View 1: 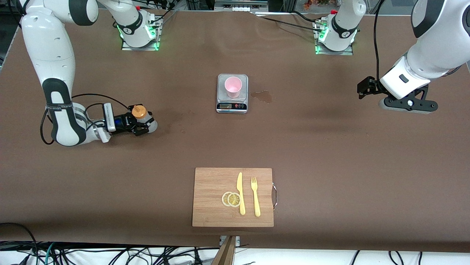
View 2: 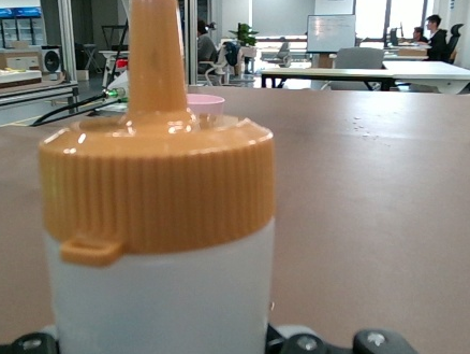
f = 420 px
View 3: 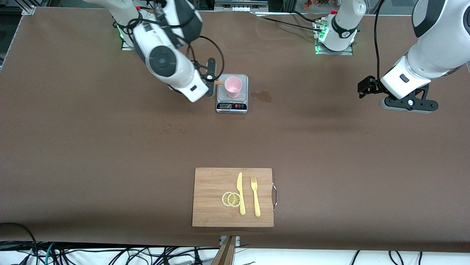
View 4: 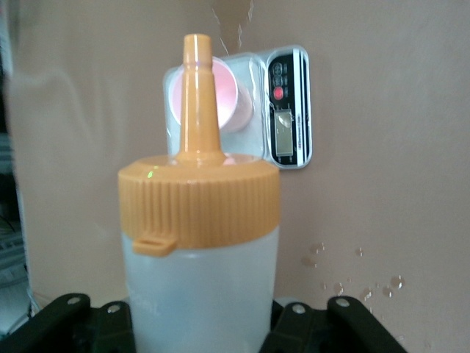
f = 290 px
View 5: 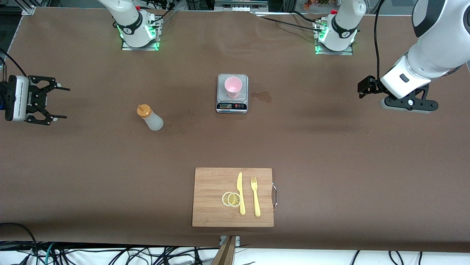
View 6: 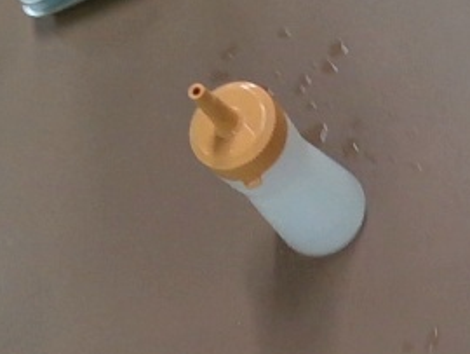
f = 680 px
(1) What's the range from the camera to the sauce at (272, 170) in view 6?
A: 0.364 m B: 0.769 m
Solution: A
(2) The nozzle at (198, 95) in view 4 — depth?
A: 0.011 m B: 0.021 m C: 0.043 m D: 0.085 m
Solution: D
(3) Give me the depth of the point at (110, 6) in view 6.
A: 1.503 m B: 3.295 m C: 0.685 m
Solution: C
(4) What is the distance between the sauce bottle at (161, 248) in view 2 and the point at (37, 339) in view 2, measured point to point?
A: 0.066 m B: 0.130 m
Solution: A
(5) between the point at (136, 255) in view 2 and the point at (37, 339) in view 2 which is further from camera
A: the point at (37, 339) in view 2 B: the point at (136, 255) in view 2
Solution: A
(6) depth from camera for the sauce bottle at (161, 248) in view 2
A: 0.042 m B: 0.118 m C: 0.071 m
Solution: C
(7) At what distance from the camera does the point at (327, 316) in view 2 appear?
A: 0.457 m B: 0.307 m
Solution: B
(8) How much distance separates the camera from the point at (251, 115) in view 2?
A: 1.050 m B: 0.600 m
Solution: A
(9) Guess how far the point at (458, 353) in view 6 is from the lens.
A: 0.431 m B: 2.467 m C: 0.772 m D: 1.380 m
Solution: A
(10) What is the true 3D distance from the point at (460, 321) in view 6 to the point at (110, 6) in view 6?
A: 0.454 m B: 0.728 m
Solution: A
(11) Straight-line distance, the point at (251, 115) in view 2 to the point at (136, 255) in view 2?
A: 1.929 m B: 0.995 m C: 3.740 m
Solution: B
